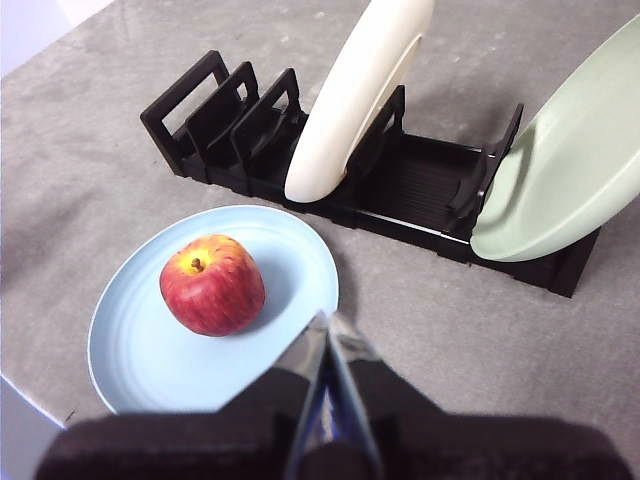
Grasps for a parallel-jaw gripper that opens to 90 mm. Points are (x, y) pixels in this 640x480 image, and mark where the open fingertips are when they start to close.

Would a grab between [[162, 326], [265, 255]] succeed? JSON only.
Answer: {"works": true}

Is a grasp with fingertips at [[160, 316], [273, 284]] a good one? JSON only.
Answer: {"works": true}

